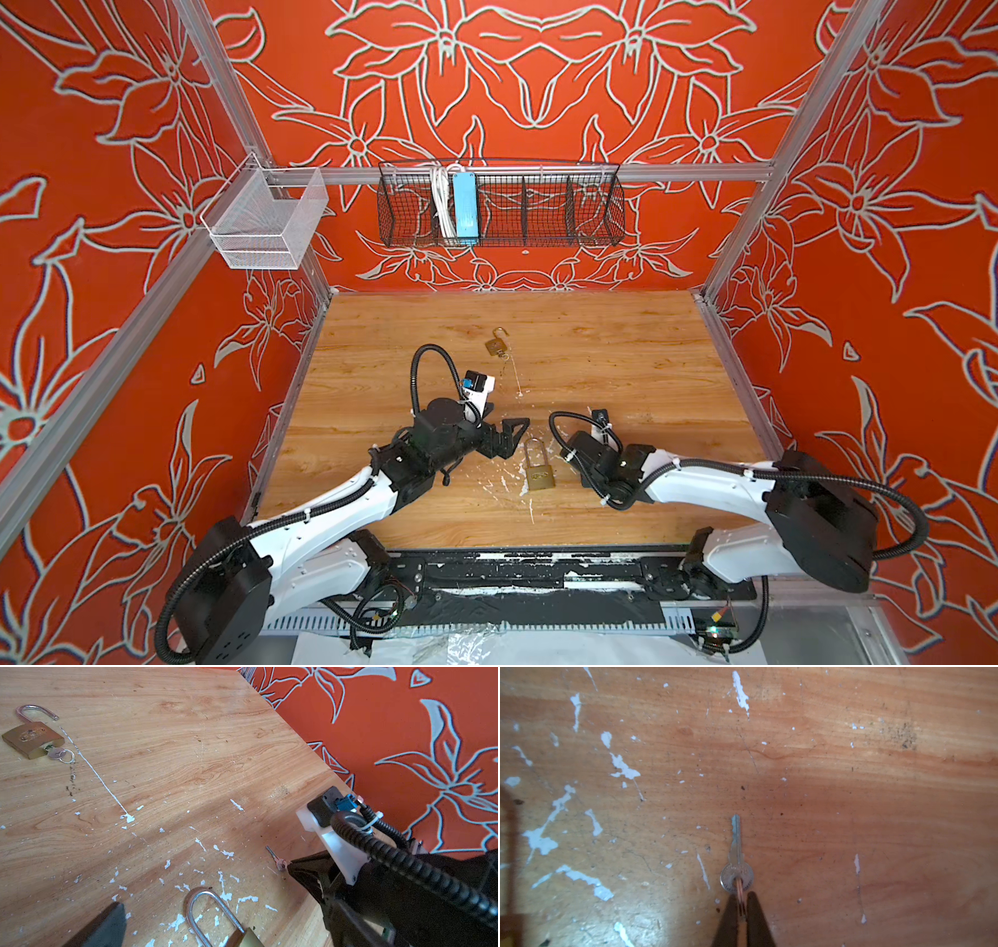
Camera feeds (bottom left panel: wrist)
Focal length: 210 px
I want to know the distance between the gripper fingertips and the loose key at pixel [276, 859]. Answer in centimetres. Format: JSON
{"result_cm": 26.1}

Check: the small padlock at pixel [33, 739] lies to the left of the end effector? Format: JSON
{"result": true}

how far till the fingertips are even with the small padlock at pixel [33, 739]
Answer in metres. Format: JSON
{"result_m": 0.210}

